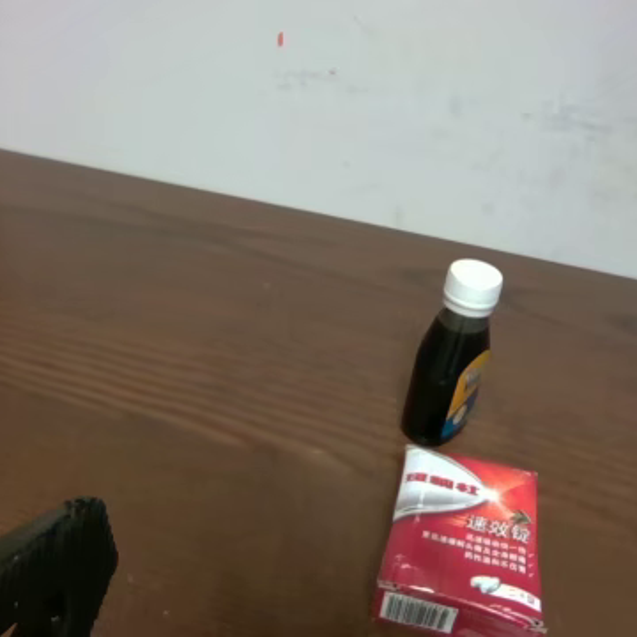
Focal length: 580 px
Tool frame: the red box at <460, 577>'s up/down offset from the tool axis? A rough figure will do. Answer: 128 mm down.
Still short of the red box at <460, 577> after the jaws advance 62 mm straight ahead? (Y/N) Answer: Y.
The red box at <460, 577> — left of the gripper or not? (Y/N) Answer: N.
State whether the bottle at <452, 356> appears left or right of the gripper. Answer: Right.
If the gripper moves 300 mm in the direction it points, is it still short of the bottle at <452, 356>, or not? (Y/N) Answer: N.
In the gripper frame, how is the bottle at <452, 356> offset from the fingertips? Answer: 44 mm right; 87 mm down; 209 mm forward.
